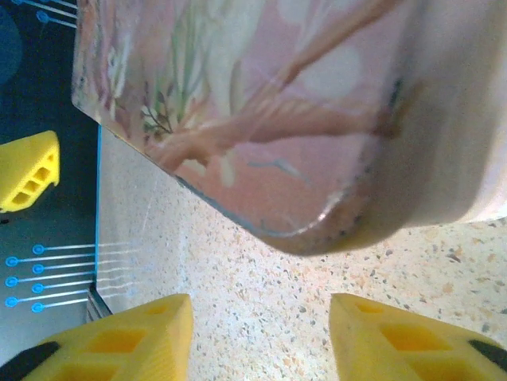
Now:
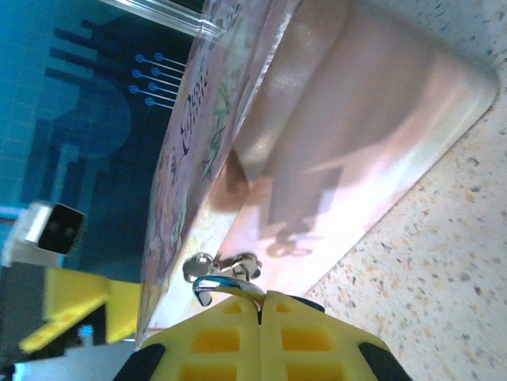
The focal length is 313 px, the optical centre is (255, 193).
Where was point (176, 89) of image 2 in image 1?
[77, 3]
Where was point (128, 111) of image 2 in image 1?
[14, 28]
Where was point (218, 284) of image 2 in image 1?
moved
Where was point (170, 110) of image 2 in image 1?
[74, 30]
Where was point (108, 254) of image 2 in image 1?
hidden
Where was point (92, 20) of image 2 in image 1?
out of view
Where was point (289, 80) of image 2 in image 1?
moved
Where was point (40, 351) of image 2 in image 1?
out of view
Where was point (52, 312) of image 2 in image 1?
out of view
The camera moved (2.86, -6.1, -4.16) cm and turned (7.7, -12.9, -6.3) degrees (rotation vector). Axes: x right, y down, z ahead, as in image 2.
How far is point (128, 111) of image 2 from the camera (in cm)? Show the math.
Same point in image 1: (14, 28)
Lens distortion: small
Corrected for the turn = (14, 28) rotated by (-7.7, 12.9, 6.3) degrees = (134, 77)
Shift in y = 77 − 111 = -34 px
Pixels from centre = 77 − 193 = -116 px
Depth = (focal length × move down − pixels from centre × move ahead) / shift = (313 × (-6.1) − (-116) × (-4.16)) / (-34) = (-1909.3 − 482.56) / (-34) = -2391.86 / (-34) = 70.3 cm
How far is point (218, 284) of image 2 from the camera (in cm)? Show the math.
Same point in image 1: it moved, so can't triangulate
Estimated depth ≈ 9.0 cm
